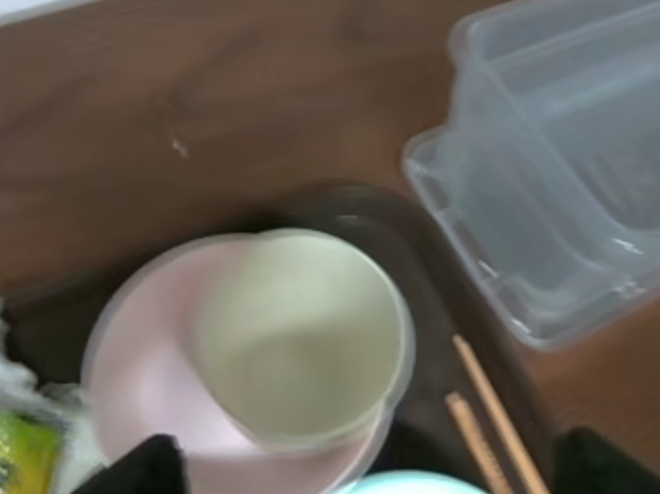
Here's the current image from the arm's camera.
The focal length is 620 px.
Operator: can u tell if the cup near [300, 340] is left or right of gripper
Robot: Left
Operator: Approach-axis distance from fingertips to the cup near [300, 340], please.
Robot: 121 millimetres
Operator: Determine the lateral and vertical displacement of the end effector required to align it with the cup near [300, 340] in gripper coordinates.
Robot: 22 millimetres left, then 61 millimetres down
